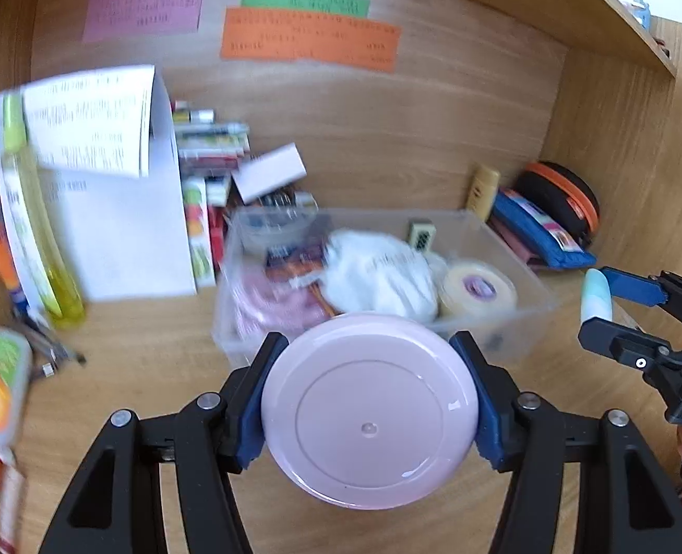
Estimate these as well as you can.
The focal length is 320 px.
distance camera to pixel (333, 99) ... 329 mm
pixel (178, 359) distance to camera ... 230 mm
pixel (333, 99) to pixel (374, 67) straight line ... 63 mm
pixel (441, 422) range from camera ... 77 mm
